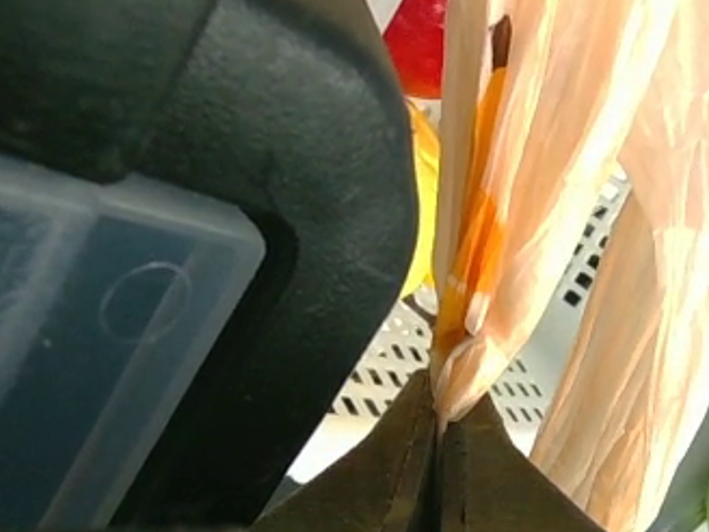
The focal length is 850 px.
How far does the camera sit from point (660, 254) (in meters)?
0.131

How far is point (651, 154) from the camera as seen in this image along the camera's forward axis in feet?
0.421

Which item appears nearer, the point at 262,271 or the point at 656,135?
the point at 262,271

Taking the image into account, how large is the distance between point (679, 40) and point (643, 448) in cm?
6.6

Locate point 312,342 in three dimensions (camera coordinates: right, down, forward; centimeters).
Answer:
(-0.3, 0.6, 6.8)

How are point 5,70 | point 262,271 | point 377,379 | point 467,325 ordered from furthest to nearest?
point 377,379, point 467,325, point 262,271, point 5,70

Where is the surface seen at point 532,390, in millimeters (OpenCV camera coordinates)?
(80, 55, 370)

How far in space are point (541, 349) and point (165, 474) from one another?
340 millimetres

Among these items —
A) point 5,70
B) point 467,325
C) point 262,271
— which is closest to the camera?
point 5,70

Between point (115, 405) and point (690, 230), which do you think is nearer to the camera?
point (115, 405)

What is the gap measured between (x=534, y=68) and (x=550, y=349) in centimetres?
29.9

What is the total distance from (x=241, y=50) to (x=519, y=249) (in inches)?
2.85

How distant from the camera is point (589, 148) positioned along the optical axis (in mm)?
112

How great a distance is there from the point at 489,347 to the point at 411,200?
57 mm

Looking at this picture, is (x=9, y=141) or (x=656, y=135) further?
(x=656, y=135)

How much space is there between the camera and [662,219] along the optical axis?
131 mm

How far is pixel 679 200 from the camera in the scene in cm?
13.1

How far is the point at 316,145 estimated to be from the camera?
0.186ft

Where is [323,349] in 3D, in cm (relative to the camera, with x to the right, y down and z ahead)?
(-0.2, 0.7, 6.9)

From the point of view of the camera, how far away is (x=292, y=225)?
6.0 cm

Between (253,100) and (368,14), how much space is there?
16mm

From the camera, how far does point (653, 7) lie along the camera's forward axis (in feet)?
0.365

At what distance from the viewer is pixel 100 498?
6.6 cm
